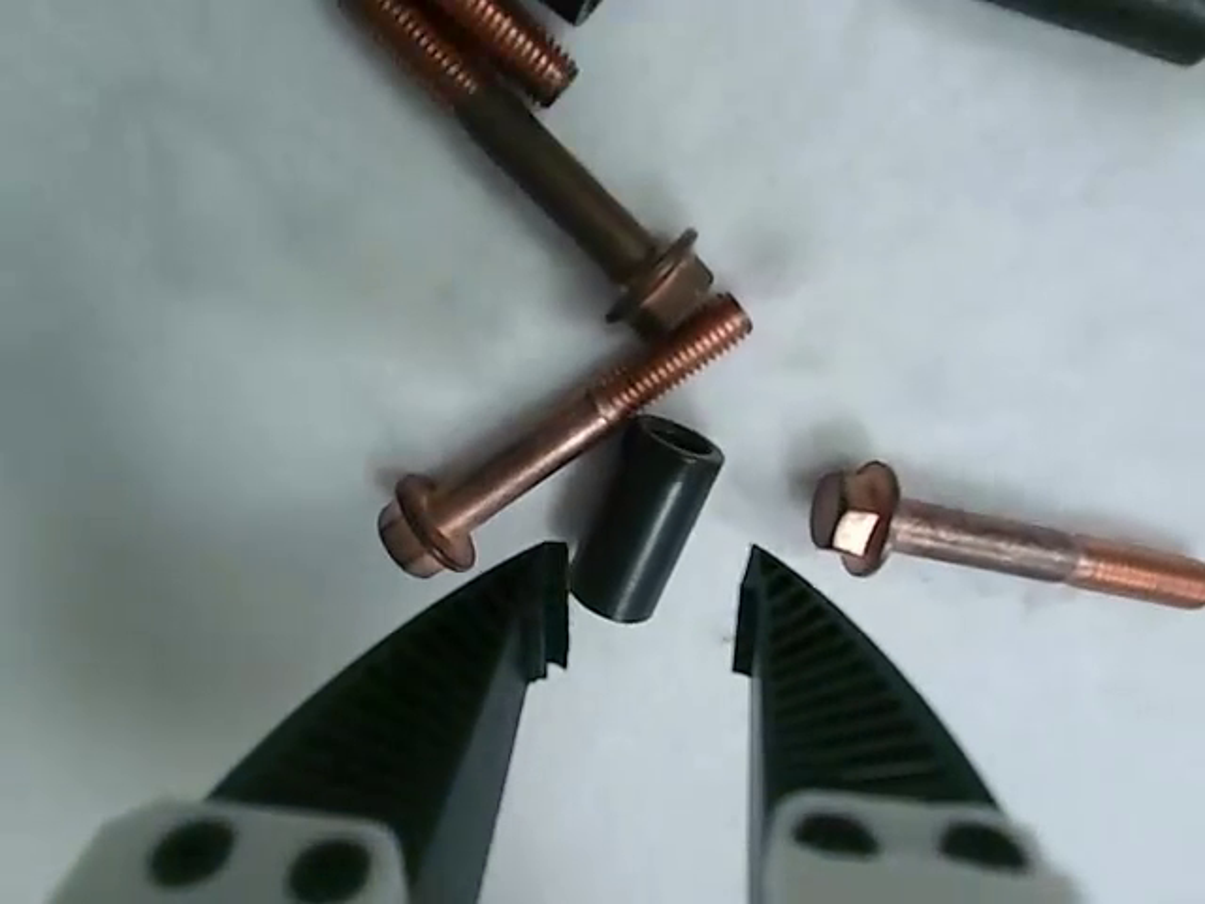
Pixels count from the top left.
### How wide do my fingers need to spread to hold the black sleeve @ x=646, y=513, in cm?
1.6 centimetres

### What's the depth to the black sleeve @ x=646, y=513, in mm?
142 millimetres

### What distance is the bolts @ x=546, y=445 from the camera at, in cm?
14.4 centimetres

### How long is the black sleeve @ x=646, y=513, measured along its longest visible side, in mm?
36 millimetres

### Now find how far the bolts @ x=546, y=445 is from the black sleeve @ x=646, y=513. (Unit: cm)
2.0 centimetres

